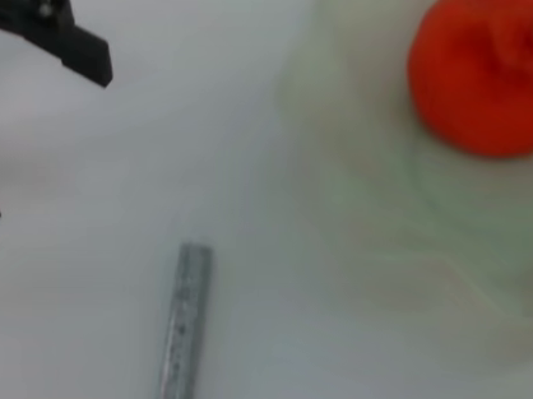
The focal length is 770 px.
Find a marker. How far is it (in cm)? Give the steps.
Position in the image: (186, 320)
Edge pixels: (160, 373), (194, 378)
Apparent size = √((194 - 160)² + (378 - 373)²) = 34 px
True size ≈ 1.3 cm
Depth = focal length · true size / apparent size = 770 · 1.3 / 34 = 29.4 cm
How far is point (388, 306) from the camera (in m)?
0.34
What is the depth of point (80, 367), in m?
0.31
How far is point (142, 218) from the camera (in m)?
0.34
